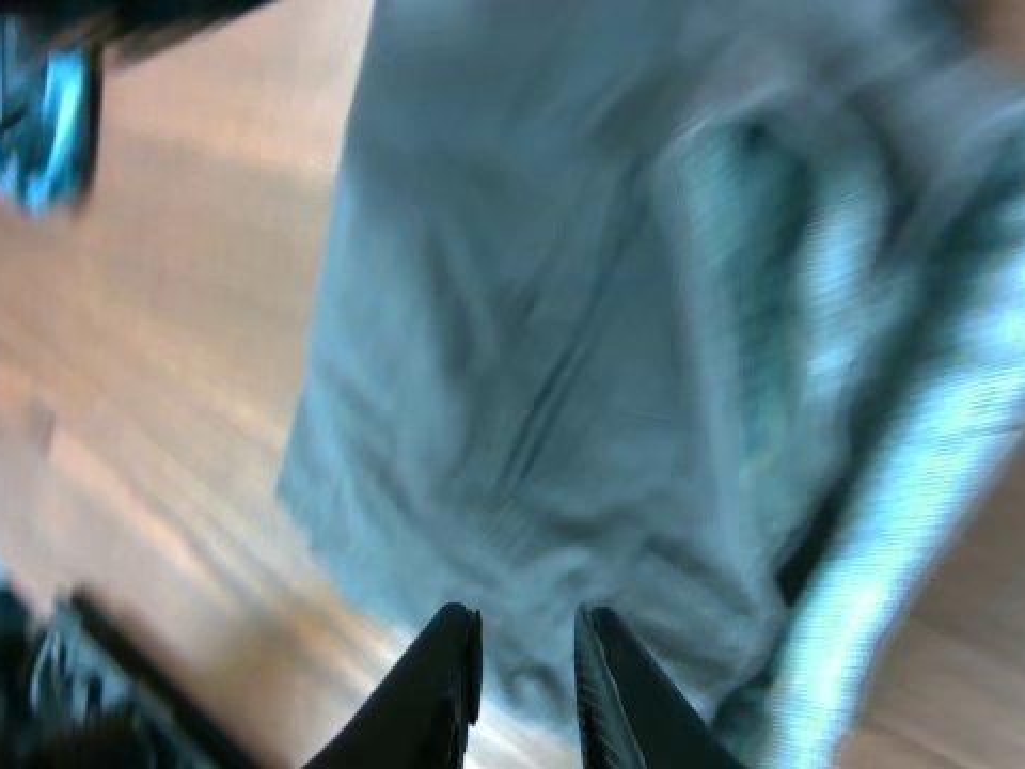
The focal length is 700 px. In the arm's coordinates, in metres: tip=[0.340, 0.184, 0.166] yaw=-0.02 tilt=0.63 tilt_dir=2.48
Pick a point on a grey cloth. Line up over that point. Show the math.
Grey cloth: at (731, 233)
Going straight down, the gripper lands at: (776, 453)
Offset right in the picture ≈ -0.019 m
Offset up in the picture ≈ 0.078 m
Picture right, in the arm's axes = (cos(yaw), sin(yaw)) = (cos(-0.02), sin(-0.02)) = (1.000, -0.020)
Picture up, in the arm's axes = (-sin(yaw), cos(yaw)) = (0.020, 1.000)
Move = offset right × picture right + offset up × picture up = -0.019 × (1.000, -0.020) + 0.078 × (0.020, 1.000) = (-0.017, 0.078) m
New position = tip + move = (0.340, 0.184) + (-0.017, 0.078) = (0.323, 0.262) m
Length of the move = √((-0.017)² + 0.078²) = 0.080 m
Lined up before moving (within 0.02 m)? 0.080 ≥ 0.02, so no
